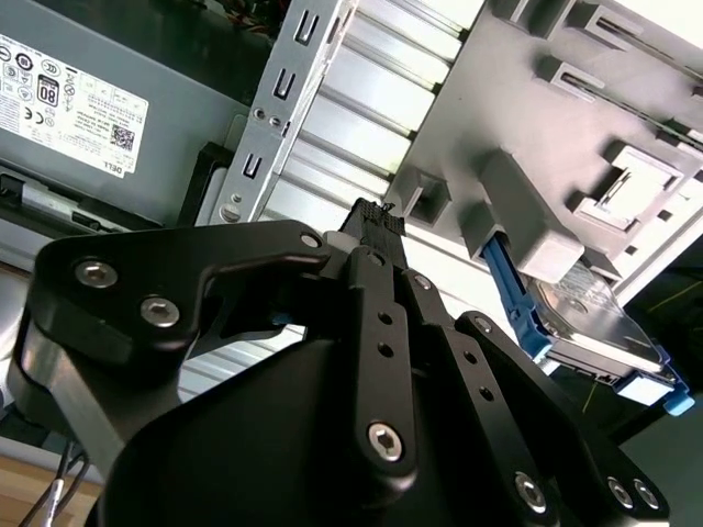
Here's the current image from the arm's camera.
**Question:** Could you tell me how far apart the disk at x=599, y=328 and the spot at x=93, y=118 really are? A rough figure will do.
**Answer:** 306 millimetres

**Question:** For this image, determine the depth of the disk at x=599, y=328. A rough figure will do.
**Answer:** 275 millimetres

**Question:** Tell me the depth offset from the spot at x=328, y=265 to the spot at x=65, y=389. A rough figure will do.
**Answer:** -45 millimetres

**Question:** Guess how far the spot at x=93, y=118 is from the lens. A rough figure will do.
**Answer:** 195 millimetres

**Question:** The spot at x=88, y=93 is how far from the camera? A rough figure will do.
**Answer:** 189 millimetres

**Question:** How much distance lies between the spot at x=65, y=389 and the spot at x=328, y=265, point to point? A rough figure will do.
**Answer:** 64 millimetres

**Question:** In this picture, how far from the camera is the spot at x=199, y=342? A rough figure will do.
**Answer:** 91 millimetres

